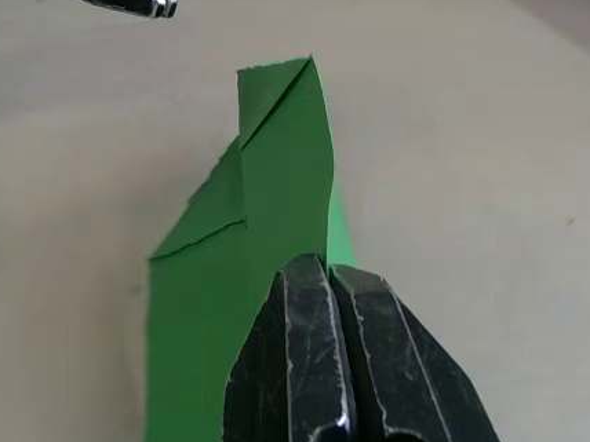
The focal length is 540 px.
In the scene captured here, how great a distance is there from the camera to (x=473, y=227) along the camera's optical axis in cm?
19.4

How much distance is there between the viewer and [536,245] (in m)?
0.190

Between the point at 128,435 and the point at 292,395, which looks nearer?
the point at 292,395

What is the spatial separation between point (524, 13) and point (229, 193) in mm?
255

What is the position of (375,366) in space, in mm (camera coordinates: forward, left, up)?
(66, -10, -18)

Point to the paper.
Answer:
(247, 270)

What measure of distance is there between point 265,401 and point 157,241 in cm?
13.1

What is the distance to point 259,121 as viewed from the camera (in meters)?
0.143

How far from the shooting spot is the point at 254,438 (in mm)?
61

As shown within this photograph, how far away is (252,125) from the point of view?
144 millimetres

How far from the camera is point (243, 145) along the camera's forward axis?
147 millimetres

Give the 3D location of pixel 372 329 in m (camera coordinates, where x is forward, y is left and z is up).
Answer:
(0.071, -0.010, -0.014)

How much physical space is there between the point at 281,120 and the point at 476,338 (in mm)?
85

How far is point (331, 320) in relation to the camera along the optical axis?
7.3 centimetres

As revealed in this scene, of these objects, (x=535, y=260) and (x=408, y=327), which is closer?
(x=408, y=327)

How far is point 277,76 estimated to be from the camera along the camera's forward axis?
0.140 metres

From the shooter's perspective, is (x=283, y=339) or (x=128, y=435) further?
(x=128, y=435)
